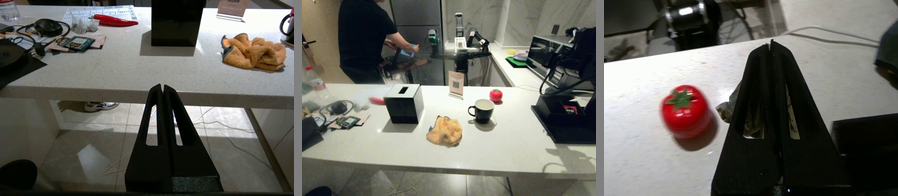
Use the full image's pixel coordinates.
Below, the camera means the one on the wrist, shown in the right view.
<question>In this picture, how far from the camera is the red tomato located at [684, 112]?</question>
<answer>0.390 m</answer>
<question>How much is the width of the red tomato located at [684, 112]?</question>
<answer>0.068 m</answer>
